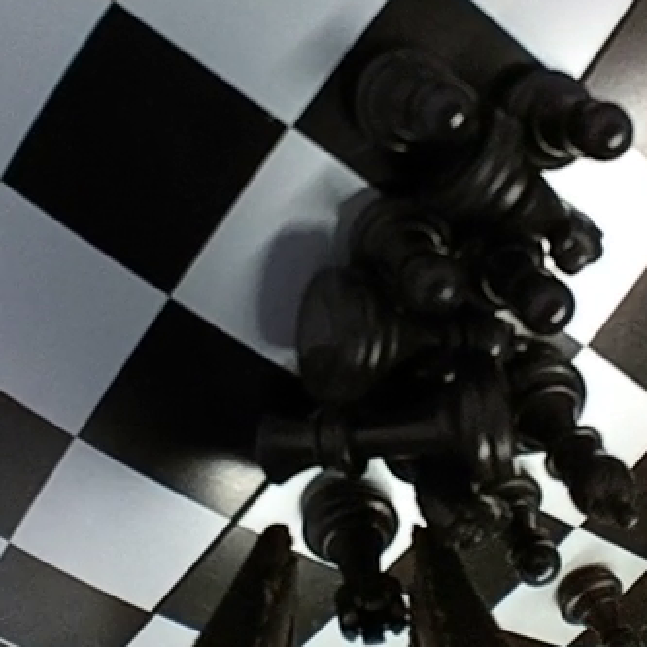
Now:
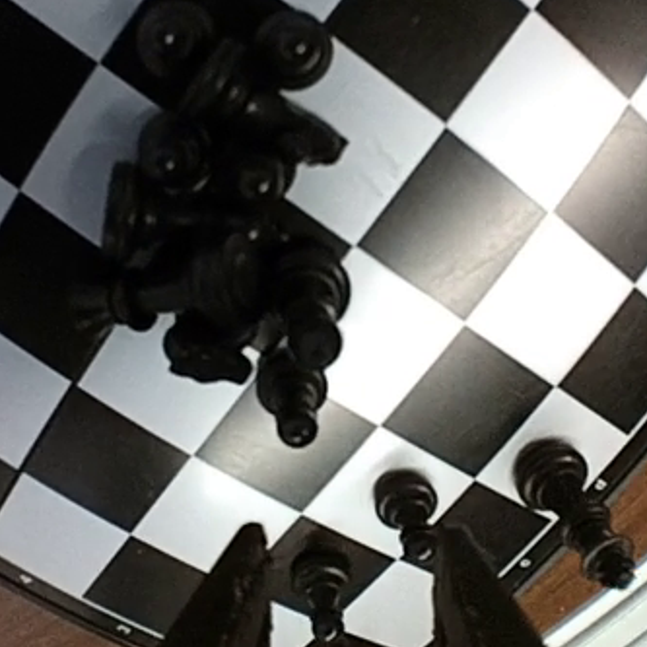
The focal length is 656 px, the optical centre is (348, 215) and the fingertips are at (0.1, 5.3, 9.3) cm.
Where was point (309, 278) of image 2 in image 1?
[557, 396]
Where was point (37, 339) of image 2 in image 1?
[186, 474]
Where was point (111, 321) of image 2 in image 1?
[316, 465]
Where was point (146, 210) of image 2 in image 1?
[391, 337]
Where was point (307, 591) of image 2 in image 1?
out of view
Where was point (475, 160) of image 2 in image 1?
out of view
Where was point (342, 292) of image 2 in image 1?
[581, 402]
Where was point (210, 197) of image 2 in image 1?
[452, 308]
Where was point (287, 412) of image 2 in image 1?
[525, 547]
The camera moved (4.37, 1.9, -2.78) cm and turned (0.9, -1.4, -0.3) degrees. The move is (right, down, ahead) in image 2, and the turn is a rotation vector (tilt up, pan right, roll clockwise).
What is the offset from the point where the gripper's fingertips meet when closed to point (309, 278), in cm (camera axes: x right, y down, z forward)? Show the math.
Match in image 1: (557, 396)
Lens distortion: large, but it mostly cancels out here
With the camera's turn undone = (557, 396) rotated by (-0.9, 1.4, 0.3) degrees = (575, 410)
Shift in x = 575 − 309 = 266 px
Pixels from centre = 575 − 348 = 227 px
Depth = (focal length × move right − pixels from centre × move ahead) ÷ shift = (656 × 4.37 − 227 × (-2.78)) ÷ 266 = (2866.72 − (-631.06)) ÷ 266 = 3497.78 ÷ 266 = 13.1 cm
Right of the camera = (x − centre x) × depth ÷ focal length = (309 − 348) × 13.1 ÷ 656 = -0.8 cm
Down from the camera = (y − centre y) × depth ÷ focal length = (278 − 215) × 13.1 ÷ 656 = 1.3 cm
Offset = (right, down, depth) − fingertips = (-0.8, 1.3, 13.1) − (0.1, 5.3, 9.3) = (-0.9, -4.0, 3.8) cm
Between the fingers? no
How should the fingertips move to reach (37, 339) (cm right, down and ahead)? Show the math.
Match in image 1: (186, 474)
Lens distortion: too large to triangulate
Estimated depth ≈ 13.3 cm
Right of the camera ≈ -6.9 cm
Down from the camera ≈ 2.7 cm
Offset = (right, down, depth) − fingertips = (-6.9, 2.7, 13.3) − (0.1, 5.3, 9.3) = (-7.0, -2.6, 4.0) cm
Between the fingers? no
